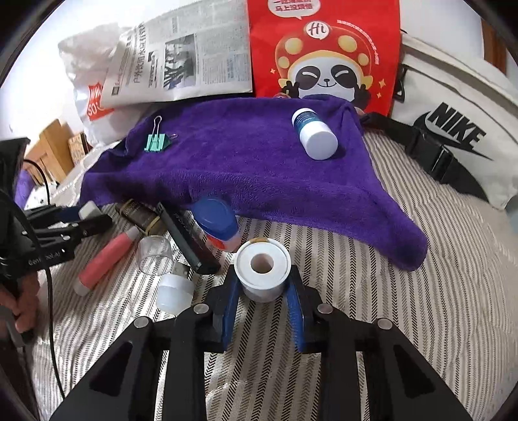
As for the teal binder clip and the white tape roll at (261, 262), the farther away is the teal binder clip.
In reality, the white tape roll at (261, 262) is 2.8 cm wide.
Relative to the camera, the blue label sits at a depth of 20.1 cm.
